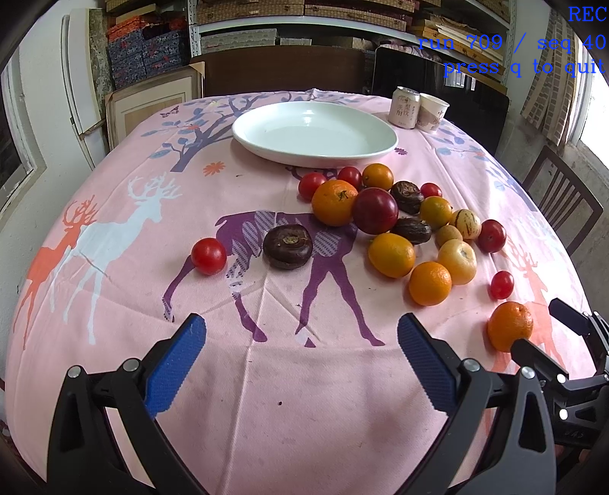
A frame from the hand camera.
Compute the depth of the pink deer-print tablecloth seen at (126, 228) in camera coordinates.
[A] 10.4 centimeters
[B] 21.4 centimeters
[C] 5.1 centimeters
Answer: [B]
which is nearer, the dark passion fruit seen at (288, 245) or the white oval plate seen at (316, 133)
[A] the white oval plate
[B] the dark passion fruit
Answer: [B]
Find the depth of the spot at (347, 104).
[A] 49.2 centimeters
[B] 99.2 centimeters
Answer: [A]
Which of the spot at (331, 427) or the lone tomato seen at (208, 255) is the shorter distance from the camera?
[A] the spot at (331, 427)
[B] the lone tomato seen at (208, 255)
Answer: [A]
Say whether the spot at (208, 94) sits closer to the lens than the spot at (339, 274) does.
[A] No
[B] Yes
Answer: [A]
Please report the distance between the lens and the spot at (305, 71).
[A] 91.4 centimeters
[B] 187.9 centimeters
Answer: [A]
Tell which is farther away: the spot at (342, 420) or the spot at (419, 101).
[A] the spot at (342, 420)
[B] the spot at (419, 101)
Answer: [B]
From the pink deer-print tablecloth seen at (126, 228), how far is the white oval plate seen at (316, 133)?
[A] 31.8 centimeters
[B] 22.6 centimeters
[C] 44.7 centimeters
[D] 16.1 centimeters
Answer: [A]
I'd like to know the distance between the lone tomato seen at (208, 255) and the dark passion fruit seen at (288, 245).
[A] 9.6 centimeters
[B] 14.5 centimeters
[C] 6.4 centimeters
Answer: [C]
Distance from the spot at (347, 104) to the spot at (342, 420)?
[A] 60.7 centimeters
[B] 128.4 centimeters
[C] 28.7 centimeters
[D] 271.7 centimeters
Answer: [A]
